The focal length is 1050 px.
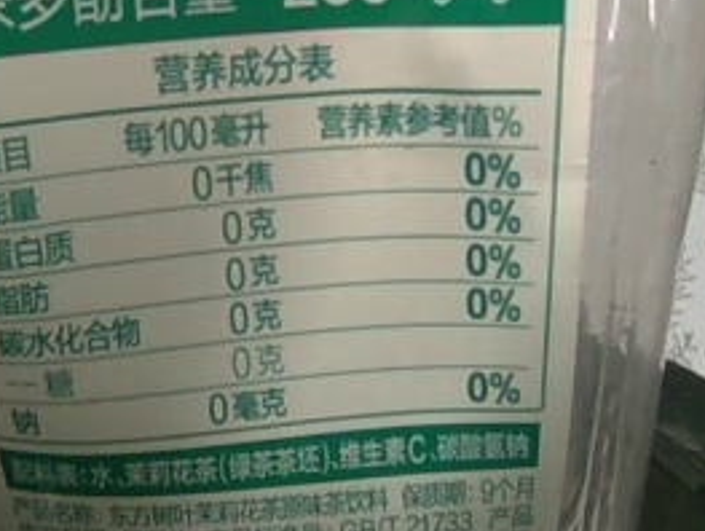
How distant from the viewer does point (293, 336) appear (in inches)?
2.75

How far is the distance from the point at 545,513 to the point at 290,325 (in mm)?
25

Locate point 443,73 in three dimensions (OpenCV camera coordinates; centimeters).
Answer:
(0.6, -1.2, 6.4)

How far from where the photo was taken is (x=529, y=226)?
0.226 feet

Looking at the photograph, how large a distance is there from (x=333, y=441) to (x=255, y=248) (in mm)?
15

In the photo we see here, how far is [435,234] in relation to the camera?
0.223 ft

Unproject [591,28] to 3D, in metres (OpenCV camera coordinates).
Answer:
(0.015, -0.015, 0.064)

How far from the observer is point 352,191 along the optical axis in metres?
0.066

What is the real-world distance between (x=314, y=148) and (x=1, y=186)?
1.9 centimetres

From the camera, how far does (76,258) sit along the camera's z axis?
0.215 ft

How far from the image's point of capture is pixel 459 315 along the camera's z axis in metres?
0.071

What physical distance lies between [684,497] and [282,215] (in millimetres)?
36

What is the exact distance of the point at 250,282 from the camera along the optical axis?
0.068m

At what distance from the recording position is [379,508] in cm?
7.6

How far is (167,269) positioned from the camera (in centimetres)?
6.7

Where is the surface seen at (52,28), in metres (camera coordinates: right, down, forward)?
(-0.017, -0.014, 0.059)

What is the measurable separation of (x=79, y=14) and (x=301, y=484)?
3.5 centimetres
